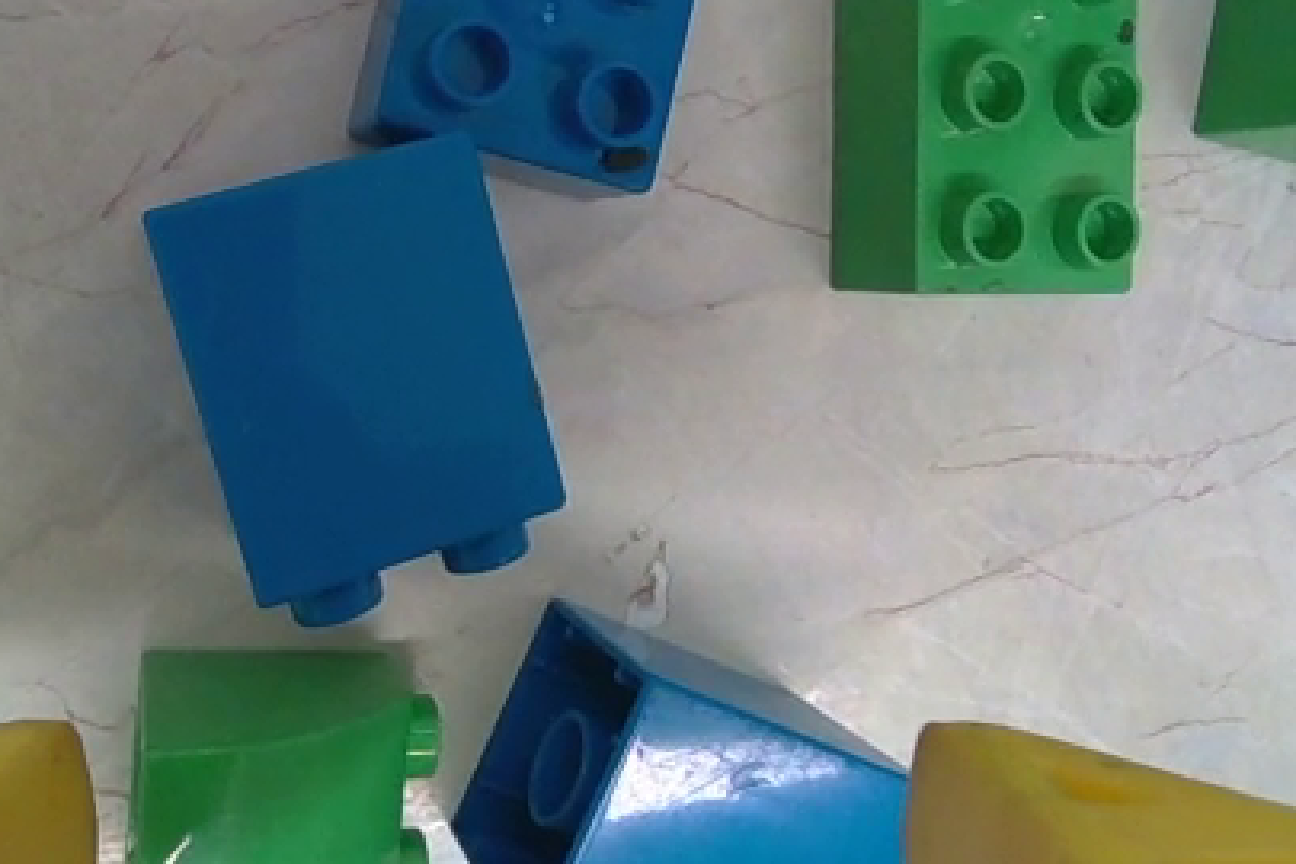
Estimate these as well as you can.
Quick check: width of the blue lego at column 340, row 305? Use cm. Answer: 3 centimeters
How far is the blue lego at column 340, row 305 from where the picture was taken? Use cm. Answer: 12 centimeters
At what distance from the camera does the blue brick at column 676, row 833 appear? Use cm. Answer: 13 centimeters
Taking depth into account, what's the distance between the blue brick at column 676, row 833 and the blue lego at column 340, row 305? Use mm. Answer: 65 millimeters
